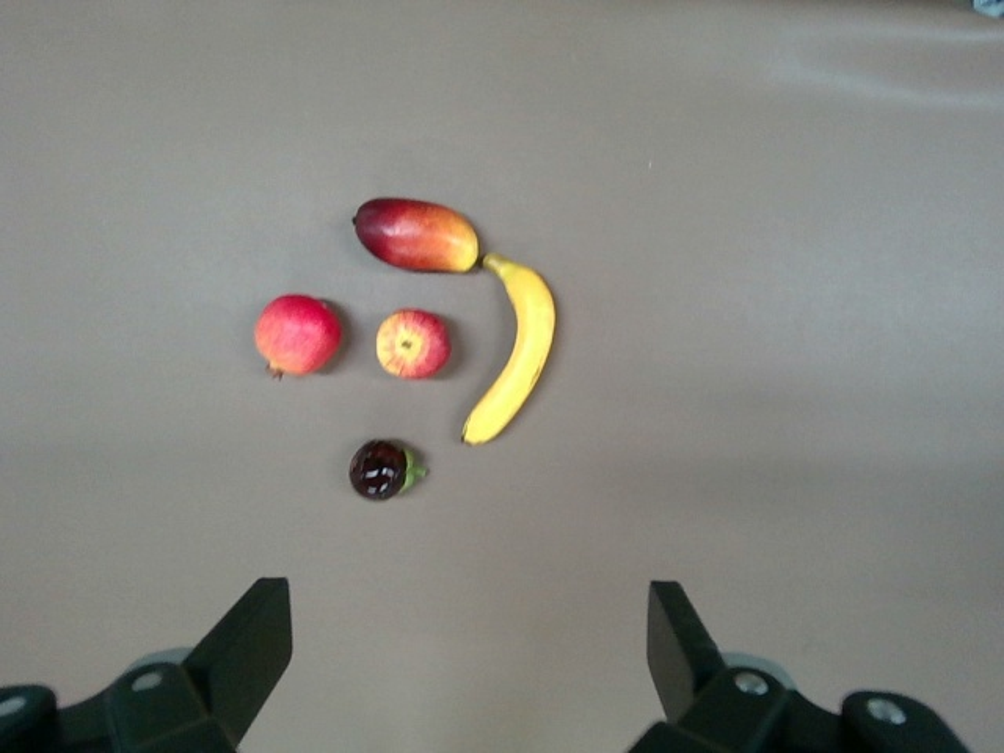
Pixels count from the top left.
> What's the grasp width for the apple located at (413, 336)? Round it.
7 cm, roughly.
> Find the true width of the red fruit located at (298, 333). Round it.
Around 8 cm, I'd say.
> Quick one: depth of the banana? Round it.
Its depth is about 59 cm.
